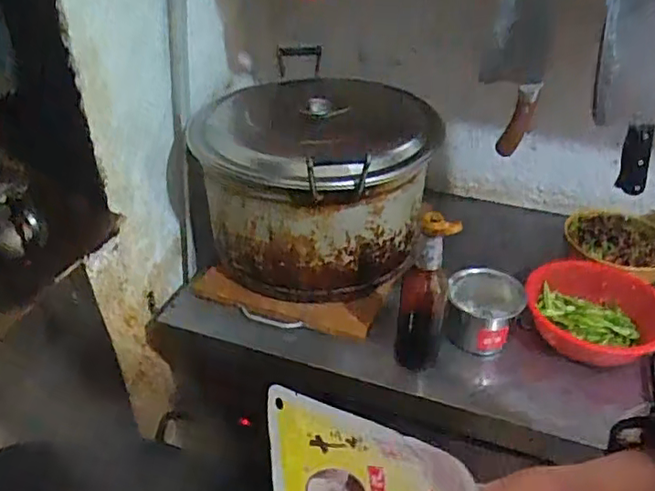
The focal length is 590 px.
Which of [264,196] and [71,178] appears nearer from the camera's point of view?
[71,178]

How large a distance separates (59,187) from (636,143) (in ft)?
2.390

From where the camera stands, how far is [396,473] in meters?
0.346

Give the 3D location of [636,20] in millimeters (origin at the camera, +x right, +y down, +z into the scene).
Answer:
(382, -278, 737)

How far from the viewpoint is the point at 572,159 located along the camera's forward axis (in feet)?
3.707

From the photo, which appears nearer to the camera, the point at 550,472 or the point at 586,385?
the point at 550,472

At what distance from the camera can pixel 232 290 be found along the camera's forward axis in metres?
0.833

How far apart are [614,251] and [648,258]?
1.91 inches

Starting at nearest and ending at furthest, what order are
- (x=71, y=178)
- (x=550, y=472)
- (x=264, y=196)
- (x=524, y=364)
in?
(x=550, y=472)
(x=71, y=178)
(x=264, y=196)
(x=524, y=364)

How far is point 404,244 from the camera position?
0.907 meters

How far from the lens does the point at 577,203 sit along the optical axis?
1.137 m

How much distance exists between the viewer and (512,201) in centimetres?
123.4

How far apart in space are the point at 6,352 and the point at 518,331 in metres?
0.666

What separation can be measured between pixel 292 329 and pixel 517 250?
46.0 cm

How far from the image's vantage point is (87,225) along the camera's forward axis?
2.396ft

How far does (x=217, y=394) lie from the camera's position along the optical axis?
31.99 inches

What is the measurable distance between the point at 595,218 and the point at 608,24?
0.378 metres

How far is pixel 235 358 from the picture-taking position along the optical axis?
2.692 ft

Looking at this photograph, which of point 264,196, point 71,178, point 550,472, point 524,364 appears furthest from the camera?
point 524,364

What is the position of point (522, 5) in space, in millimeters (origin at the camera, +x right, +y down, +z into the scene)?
(211, -261, 646)

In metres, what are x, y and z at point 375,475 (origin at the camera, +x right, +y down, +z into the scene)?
(0.028, 0.132, 0.334)

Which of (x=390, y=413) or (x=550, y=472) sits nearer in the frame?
(x=550, y=472)

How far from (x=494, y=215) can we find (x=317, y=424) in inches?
34.15
